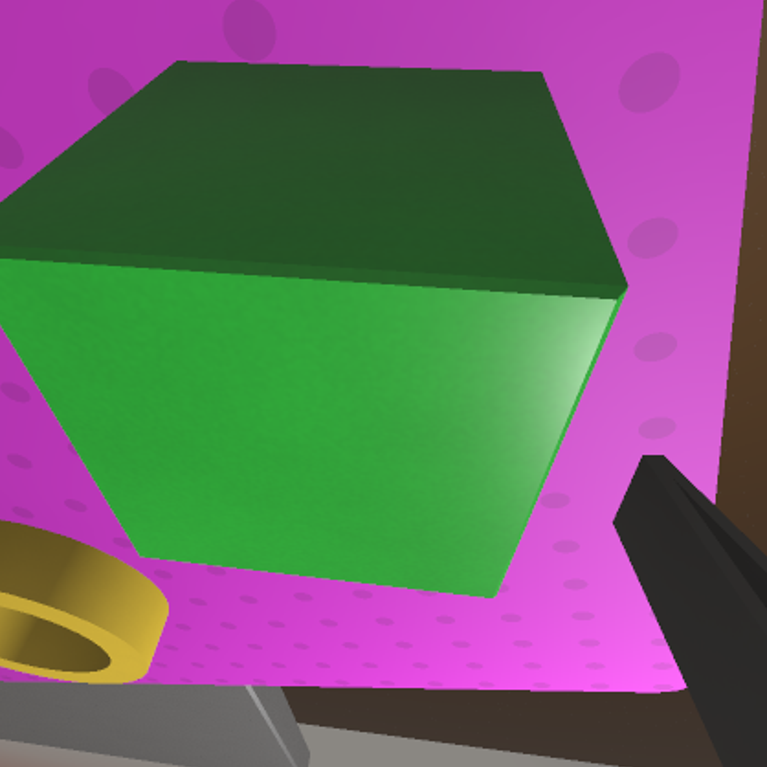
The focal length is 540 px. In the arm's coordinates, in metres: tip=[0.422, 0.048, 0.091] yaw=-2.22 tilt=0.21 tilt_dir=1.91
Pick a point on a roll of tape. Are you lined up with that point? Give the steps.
Roll of tape: at (43, 589)
Going straight down, the gripper lands at: (328, 336)
Error right in the picture ≈ -0.098 m
Error up in the picture ≈ -0.111 m
Picture right, in the arm's axes = (cos(yaw), sin(yaw)) = (cos(-2.22), sin(-2.22)) = (-0.605, -0.797)
Picture up, in the arm's axes = (-sin(yaw), cos(yaw)) = (0.797, -0.605)
Move = error right · picture right + error up · picture up = -0.098 · (-0.605, -0.797) + (-0.111) · (0.797, -0.605) = (-0.029, 0.145) m
New position = tip + move = (0.422, 0.048) + (-0.029, 0.145) = (0.393, 0.193) m
Length of the move = √((-0.029)² + 0.145²) = 0.148 m
Lined up (within 0.02 m)? 0.148 ≥ 0.02, so no
